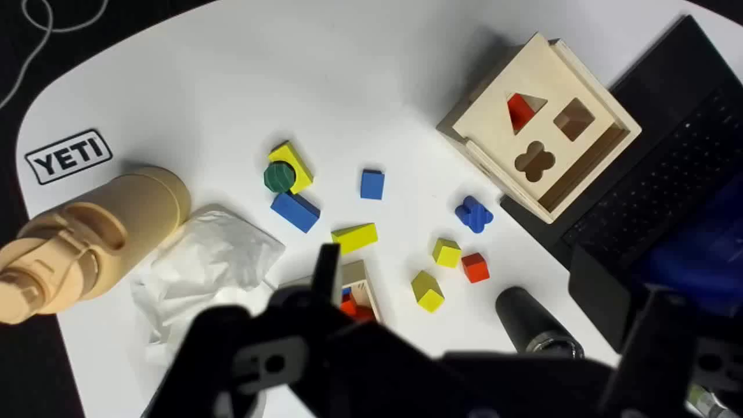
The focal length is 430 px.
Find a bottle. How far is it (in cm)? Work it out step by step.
Pixel: (81, 244)
Opposite edges: (68, 202), (109, 289)
Apparent span = sqrt((109 - 68)^2 + (289 - 202)^2) = 96 px
Actual span ≈ 8.7 cm
Distance = focal length * actual span / apparent span = 430 * 8.7 / 96 = 39.0 cm
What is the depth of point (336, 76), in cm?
53.6
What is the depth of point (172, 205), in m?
0.517
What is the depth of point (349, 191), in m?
0.583
